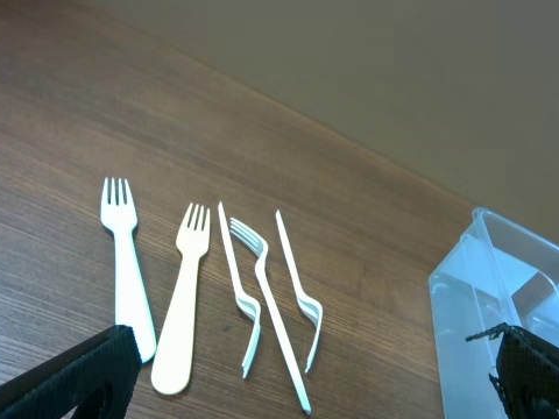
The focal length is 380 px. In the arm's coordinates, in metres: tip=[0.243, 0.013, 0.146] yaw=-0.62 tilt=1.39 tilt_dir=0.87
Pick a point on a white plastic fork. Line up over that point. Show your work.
White plastic fork: pixel (247, 303)
Going straight down, the gripper lands: below the image
Offset right in the image ~ 0.014 m
Offset up in the image ~ 0.130 m
Image right, in the arm's axes = (cos(yaw), sin(yaw)) = (cos(-0.62), sin(-0.62)) = (0.814, -0.581)
Image up, in the arm's axes = (-sin(yaw), cos(yaw)) = (0.581, 0.814)
Move = offset right * image right + offset up * image up = 0.014 * (0.814, -0.581) + 0.130 * (0.581, 0.814) = (0.087, 0.098) m
New position = tip + move = (0.243, 0.013) + (0.087, 0.098) = (0.330, 0.111) m
Length of the move = sqrt(0.087**2 + 0.098**2) = 0.131 m
Lined up before moving (within 0.02 m)? 0.131 >= 0.02, so no
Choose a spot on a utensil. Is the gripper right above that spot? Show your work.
Utensil: pixel (310, 306)
Going straight down, the gripper lands: below the image
Offset right in the image ~ 0.066 m
Offset up in the image ~ 0.145 m
Image right, in the arm's axes = (cos(yaw), sin(yaw)) = (cos(-0.62), sin(-0.62)) = (0.814, -0.581)
Image up, in the arm's axes = (-sin(yaw), cos(yaw)) = (0.581, 0.814)
Move = offset right * image right + offset up * image up = 0.066 * (0.814, -0.581) + 0.145 * (0.581, 0.814) = (0.138, 0.080) m
New position = tip + move = (0.243, 0.013) + (0.138, 0.080) = (0.381, 0.093) m
Length of the move = sqrt(0.138**2 + 0.080**2) = 0.160 m
Lined up (within 0.02 m)? 0.160 >= 0.02, so no
